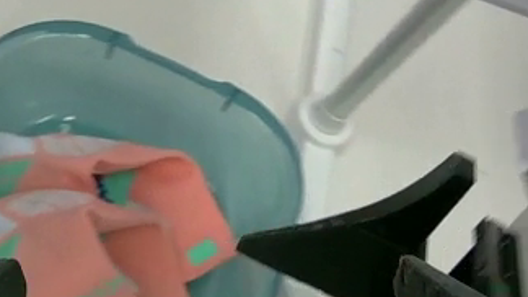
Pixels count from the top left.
> Give me the side offset to the tub at (259,172), measured from the fingertips.
right by 4.2 cm
> If the hand keeps moving straight where it points, how far until the fingertips are level with the tub at (259,172)?
23.3 cm
